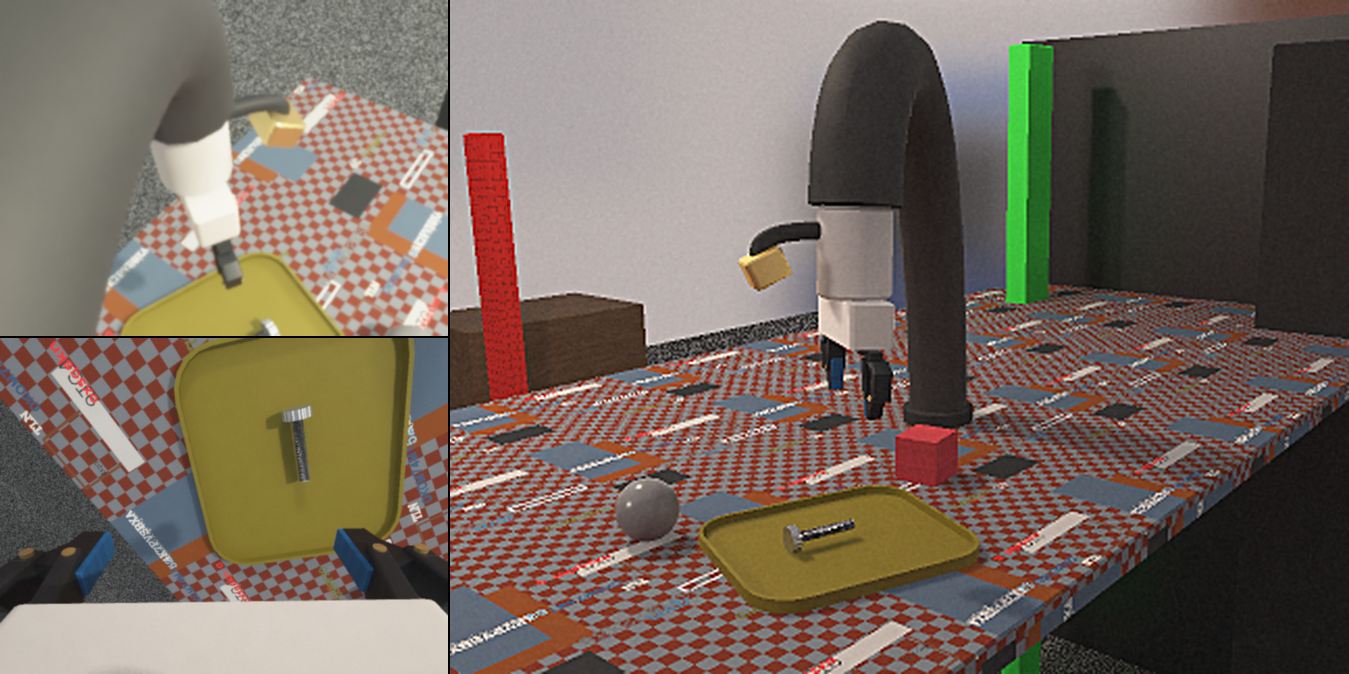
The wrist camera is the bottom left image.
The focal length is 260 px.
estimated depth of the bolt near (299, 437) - 0.222 m
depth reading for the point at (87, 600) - 1.575 m
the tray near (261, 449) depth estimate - 0.243 m
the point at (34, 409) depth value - 0.238 m
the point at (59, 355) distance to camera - 0.220 m
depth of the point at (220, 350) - 0.212 m
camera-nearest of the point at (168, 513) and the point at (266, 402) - the point at (266, 402)
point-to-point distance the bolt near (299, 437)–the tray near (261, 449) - 0.037 m
